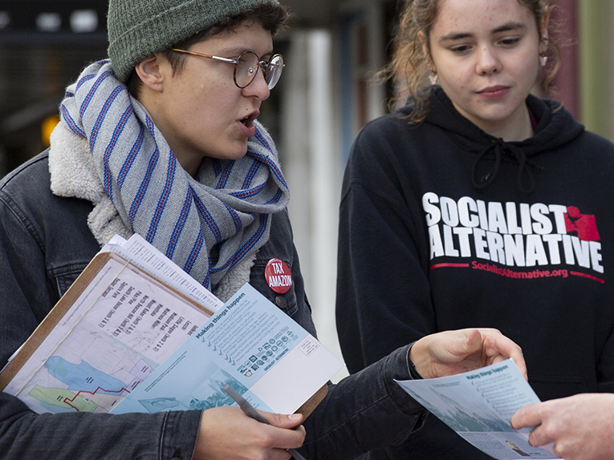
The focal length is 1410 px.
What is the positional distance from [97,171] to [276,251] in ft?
1.42

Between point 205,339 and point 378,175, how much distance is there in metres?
0.71

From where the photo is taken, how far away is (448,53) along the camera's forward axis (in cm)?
280

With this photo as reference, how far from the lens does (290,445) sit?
2.12 meters

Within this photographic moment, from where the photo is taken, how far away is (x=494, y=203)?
8.92 ft

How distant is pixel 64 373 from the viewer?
6.97 ft

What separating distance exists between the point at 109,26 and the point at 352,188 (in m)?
0.60

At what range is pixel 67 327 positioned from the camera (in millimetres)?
2071

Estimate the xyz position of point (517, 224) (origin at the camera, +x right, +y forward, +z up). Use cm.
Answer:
(41, 270, 1)

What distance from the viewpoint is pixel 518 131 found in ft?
9.32

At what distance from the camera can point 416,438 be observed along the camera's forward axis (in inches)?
102

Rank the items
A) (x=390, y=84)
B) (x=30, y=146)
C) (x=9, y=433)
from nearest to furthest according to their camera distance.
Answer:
(x=9, y=433), (x=390, y=84), (x=30, y=146)

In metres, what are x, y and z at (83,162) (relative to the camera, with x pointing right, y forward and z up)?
(-0.34, 2.21, 0.10)

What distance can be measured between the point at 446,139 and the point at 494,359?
0.65 m

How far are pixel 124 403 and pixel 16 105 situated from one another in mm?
18287

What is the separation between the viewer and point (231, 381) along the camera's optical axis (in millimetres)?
2166

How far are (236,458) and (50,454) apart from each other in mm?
266

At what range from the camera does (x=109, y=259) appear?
2.02 m

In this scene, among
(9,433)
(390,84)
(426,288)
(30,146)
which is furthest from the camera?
(30,146)

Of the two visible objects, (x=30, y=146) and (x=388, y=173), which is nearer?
(x=388, y=173)

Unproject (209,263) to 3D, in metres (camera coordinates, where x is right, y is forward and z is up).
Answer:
(-0.16, 2.35, -0.05)

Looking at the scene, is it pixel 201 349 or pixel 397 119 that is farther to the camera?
pixel 397 119

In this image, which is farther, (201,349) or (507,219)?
(507,219)
